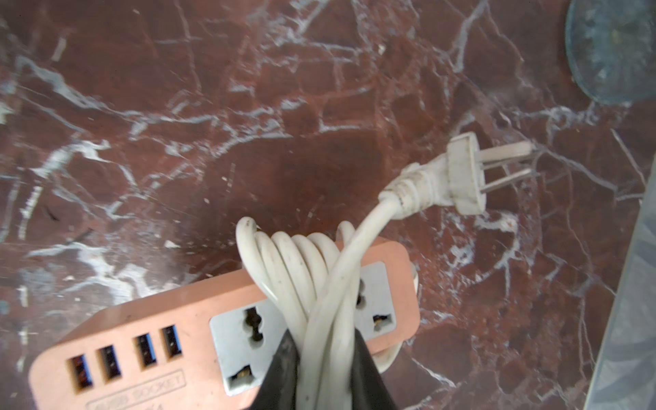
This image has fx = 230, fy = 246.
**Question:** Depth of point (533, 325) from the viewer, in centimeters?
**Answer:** 23.8 cm

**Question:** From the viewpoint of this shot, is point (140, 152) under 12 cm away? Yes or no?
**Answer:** no

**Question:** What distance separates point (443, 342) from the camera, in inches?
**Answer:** 8.4 in

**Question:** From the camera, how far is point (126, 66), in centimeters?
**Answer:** 14.6 cm

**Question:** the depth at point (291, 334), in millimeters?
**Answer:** 86 mm

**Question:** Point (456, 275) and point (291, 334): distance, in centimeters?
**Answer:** 18.6 cm

